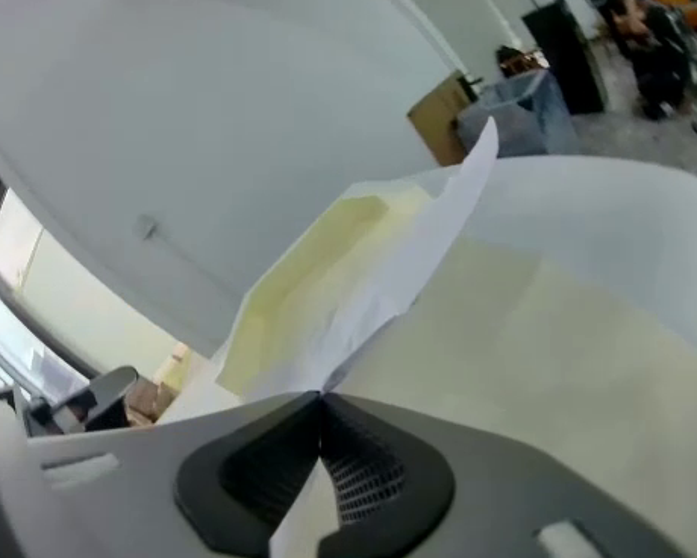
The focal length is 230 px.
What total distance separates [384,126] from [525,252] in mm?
1206

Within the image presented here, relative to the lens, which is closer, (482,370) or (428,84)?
(482,370)

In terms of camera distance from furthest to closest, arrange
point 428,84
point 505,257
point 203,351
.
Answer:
1. point 428,84
2. point 203,351
3. point 505,257

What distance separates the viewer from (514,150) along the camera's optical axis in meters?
1.022

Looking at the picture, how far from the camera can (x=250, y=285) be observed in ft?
3.441

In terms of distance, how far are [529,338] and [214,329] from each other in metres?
1.218

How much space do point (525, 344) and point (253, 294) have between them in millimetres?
373

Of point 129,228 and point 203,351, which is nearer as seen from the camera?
point 129,228

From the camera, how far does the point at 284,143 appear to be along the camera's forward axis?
3.048 ft

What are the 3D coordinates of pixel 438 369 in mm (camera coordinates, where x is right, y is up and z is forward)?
(71, -69, 168)

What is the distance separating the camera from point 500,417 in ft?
0.390

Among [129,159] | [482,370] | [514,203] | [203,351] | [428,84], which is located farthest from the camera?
[428,84]

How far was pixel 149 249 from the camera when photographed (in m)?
0.807

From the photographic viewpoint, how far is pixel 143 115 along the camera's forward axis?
2.079 ft

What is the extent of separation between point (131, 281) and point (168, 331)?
306 millimetres

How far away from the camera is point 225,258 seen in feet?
3.167

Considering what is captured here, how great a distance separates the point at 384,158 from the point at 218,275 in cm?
103.0

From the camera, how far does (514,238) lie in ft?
0.622

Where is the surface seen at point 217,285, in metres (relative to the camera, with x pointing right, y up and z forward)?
(-0.621, -0.032, 0.982)

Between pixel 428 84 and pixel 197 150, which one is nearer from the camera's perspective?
pixel 197 150

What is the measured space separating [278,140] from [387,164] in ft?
1.891

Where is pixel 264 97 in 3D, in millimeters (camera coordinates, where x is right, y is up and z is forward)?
(-359, 825, 833)

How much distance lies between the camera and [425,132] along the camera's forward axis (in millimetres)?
1185
